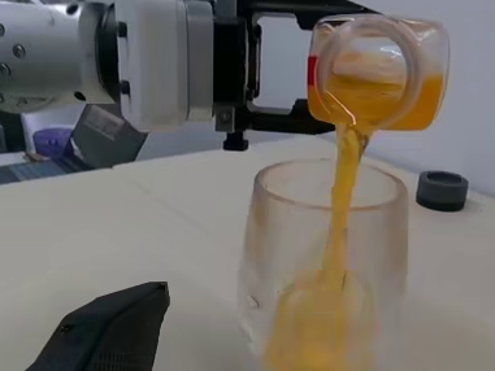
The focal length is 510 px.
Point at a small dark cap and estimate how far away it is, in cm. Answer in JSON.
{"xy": [441, 187], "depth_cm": 65.4}
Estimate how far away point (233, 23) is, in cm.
21.7
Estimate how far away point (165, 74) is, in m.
0.213
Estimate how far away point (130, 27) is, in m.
0.207
